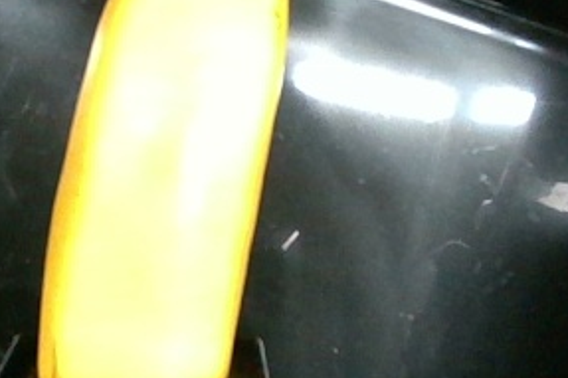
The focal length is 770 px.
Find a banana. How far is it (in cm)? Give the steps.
Pixel: (169, 173)
Opposite edges: (53, 207), (251, 233)
Span in pixels = sqrt((251 - 53)^2 + (233 - 207)^2) = 200 px
Real span ≈ 3.5 cm
Distance = focal length * real span / span in pixels = 770 * 3.5 / 200 = 13.5 cm
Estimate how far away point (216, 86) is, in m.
0.123
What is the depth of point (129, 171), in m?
0.127
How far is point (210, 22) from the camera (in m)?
0.123
